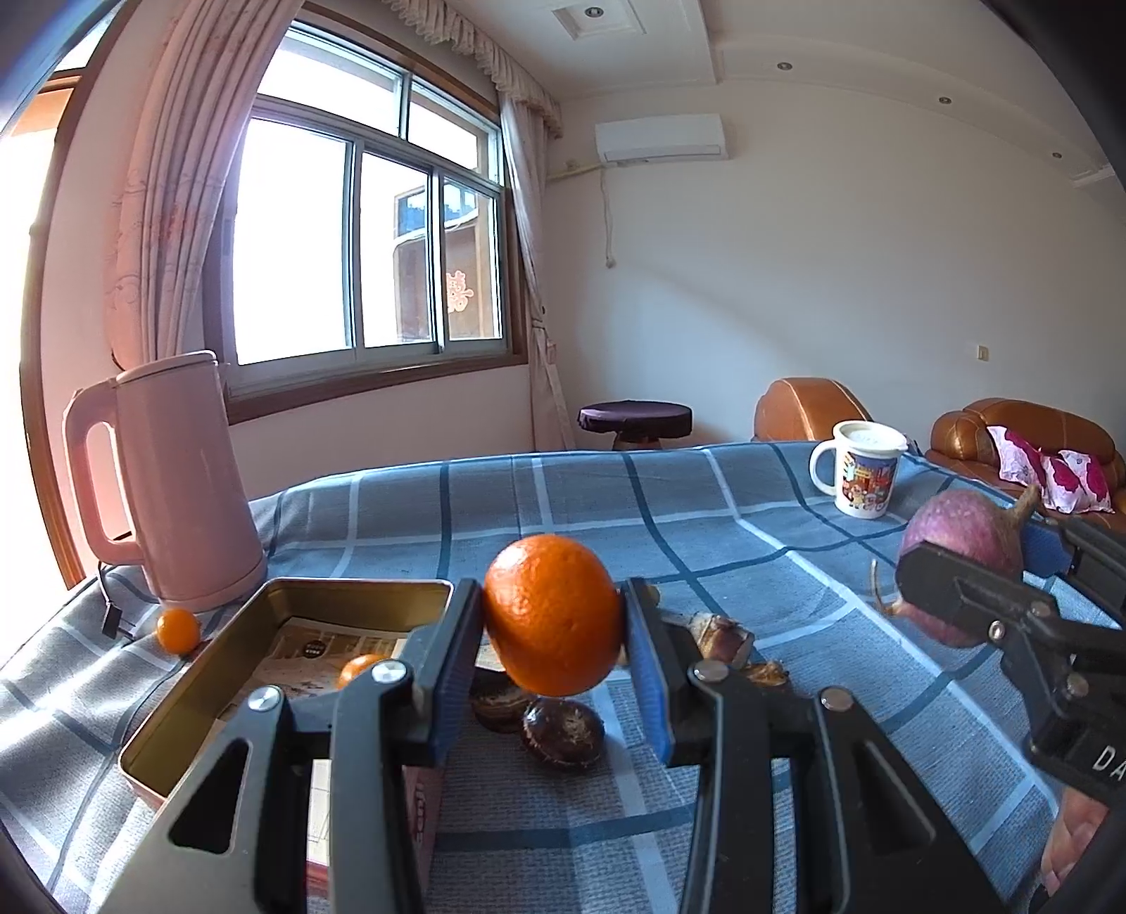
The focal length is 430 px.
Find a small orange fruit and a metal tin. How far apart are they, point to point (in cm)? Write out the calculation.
Small orange fruit: at (553, 607), depth ≈ 10.2 cm
Metal tin: at (338, 601), depth ≈ 27.2 cm
Offset across the image ≈ 16.2 cm
Depth offset = 27.2 − 10.2 = 17.0 cm
Distance = √(offset across the image² + depth offset²) = √(16.2² + 17.0²) = 23.5 cm
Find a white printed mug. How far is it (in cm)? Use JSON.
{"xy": [870, 448], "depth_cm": 37.8}
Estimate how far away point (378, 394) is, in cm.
143.8
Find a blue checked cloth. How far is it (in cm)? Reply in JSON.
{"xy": [732, 528], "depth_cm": 42.1}
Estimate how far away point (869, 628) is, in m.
0.229
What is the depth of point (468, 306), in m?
2.093
